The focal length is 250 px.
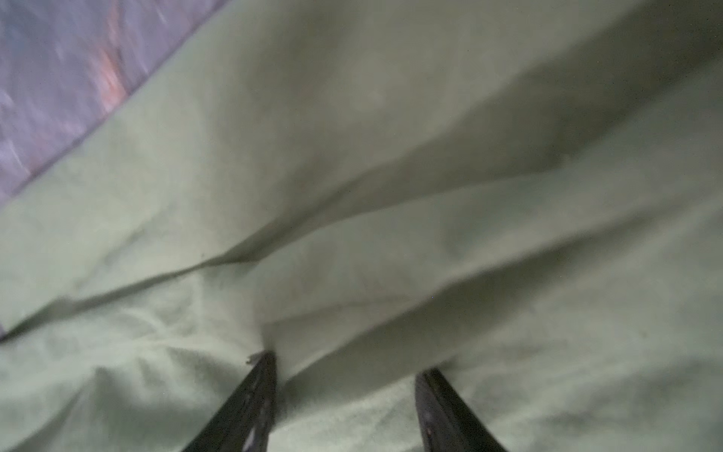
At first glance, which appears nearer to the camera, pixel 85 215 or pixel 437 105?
pixel 437 105

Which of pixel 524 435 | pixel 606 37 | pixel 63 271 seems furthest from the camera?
pixel 63 271

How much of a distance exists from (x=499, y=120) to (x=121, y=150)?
13.0 cm

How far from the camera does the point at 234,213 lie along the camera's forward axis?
0.094m

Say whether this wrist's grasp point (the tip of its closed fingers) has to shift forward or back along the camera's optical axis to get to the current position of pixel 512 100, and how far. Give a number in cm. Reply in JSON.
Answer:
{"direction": "back", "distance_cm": 2.6}

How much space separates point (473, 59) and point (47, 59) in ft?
0.476

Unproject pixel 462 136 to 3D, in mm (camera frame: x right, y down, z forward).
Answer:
(34, -25, 74)

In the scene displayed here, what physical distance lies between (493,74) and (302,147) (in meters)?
0.058

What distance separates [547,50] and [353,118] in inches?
2.04

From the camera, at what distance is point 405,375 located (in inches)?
3.66

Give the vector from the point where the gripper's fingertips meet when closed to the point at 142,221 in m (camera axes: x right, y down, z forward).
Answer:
(-0.081, -0.052, 0.008)

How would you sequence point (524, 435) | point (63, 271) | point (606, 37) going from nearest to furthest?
point (606, 37) < point (524, 435) < point (63, 271)

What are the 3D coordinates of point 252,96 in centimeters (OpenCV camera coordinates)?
(-3.0, -3.9, 8.1)

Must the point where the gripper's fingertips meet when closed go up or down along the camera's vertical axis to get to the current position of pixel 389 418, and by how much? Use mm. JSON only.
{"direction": "down", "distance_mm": 22}

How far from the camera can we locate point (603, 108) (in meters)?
0.065

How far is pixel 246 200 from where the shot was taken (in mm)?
92

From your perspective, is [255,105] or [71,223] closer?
[255,105]

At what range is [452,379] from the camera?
9.2 centimetres

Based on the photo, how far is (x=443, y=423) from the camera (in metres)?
0.068

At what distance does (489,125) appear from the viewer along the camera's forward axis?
7.1 cm

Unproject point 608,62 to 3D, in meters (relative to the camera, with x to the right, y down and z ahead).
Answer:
(0.064, -0.038, 0.062)

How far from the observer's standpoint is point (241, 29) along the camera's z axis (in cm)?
7.6

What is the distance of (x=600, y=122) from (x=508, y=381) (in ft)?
0.261

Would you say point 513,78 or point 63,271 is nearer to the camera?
point 513,78

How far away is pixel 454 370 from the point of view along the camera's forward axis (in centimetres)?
9.1

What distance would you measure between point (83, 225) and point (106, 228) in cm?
1.2

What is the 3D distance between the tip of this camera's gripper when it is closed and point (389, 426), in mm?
33
